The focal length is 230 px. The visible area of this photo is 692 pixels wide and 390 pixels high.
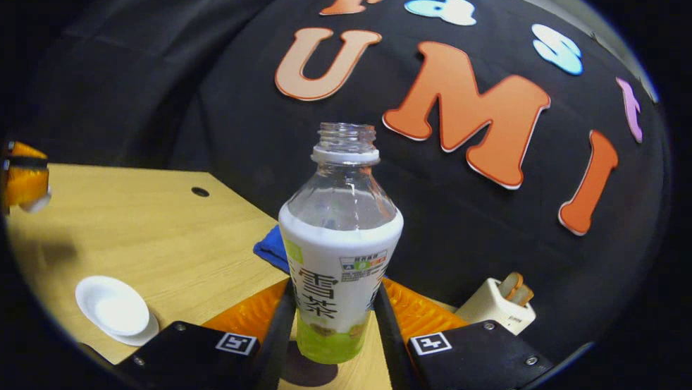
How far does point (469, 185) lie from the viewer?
16.24 inches

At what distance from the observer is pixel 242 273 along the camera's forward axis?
0.328 metres

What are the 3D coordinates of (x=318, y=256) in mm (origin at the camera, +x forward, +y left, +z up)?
(85, 10, -27)

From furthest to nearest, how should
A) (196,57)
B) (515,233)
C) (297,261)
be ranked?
(196,57), (515,233), (297,261)

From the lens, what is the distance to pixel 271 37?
58.4 centimetres

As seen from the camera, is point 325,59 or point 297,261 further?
point 325,59

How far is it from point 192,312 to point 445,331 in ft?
0.937

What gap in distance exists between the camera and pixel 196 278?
0.261 metres

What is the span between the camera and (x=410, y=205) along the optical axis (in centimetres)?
46.4

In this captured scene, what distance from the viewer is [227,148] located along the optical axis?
630 mm

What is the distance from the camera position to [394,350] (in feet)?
0.237

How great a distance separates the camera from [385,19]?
0.463 meters

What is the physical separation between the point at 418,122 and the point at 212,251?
0.496m

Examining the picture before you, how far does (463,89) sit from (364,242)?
0.490 m

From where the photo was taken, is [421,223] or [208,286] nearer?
[208,286]

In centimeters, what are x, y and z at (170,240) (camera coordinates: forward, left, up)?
(29.7, 30.2, -9.6)

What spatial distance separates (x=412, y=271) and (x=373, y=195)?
18.07 inches

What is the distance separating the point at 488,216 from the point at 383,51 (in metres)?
0.509

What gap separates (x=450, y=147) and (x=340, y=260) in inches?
16.61

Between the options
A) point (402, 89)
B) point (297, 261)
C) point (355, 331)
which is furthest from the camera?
point (402, 89)

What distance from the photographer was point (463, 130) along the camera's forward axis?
405 millimetres

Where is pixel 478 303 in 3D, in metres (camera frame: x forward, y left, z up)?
(0.341, -0.265, -0.246)

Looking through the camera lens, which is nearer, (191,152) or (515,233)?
(515,233)
